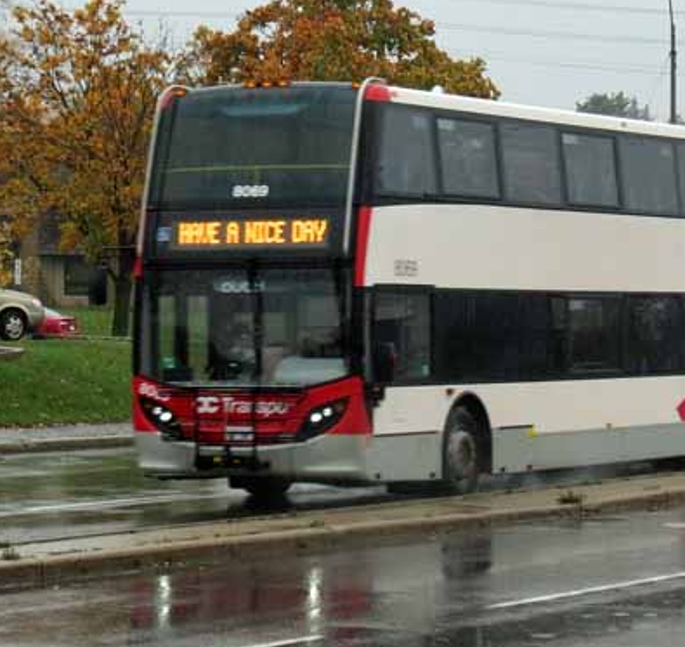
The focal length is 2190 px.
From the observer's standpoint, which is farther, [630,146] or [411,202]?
[630,146]

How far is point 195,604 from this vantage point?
14652 millimetres

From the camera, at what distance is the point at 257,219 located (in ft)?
72.0

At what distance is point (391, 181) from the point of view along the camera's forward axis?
22.1 metres

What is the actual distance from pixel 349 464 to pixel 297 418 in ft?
2.24

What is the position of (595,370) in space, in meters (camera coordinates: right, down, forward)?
(2.99, 0.55, 25.74)

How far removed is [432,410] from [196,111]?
393 centimetres

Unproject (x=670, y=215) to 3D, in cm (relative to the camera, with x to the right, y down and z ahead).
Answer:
(408, -134, 2719)

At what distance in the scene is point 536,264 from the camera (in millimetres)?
24628

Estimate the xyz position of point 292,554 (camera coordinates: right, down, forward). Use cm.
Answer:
(-41, 189, 1789)

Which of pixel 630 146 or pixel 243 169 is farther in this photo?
pixel 630 146

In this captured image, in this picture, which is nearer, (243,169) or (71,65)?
(243,169)

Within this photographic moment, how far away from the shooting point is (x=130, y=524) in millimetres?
20192

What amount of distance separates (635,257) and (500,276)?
10.2ft

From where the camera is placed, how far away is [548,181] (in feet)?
81.6

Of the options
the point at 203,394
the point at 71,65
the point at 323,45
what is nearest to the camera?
the point at 203,394

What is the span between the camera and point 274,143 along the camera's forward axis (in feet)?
72.4

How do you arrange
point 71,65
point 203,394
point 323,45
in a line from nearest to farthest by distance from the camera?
1. point 203,394
2. point 323,45
3. point 71,65

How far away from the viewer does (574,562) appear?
1735 centimetres

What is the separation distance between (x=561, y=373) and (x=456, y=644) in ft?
40.7

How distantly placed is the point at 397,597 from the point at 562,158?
35.9ft

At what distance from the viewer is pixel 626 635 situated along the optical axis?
13.2m

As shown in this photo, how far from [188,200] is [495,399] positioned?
4.12m
